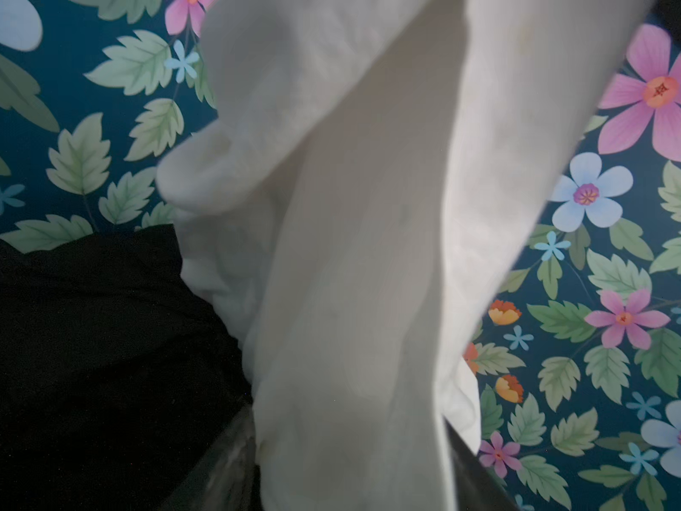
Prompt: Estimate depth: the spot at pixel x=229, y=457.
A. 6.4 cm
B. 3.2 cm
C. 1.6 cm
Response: A. 6.4 cm

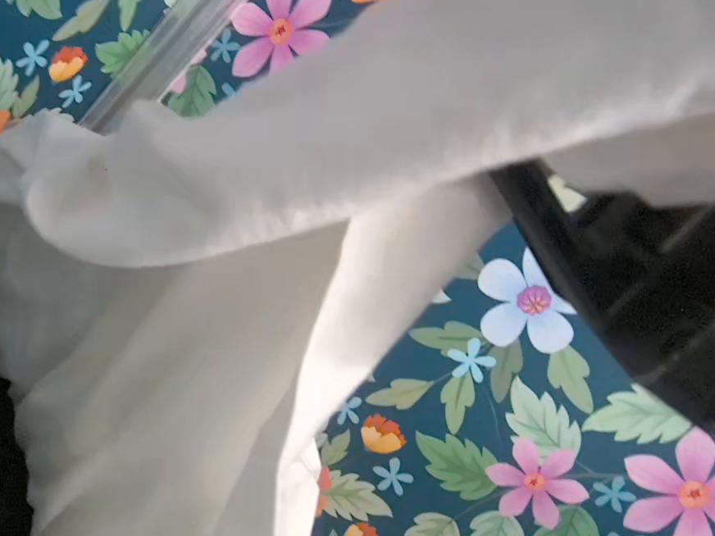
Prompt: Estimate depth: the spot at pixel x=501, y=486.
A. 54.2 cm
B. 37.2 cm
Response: A. 54.2 cm

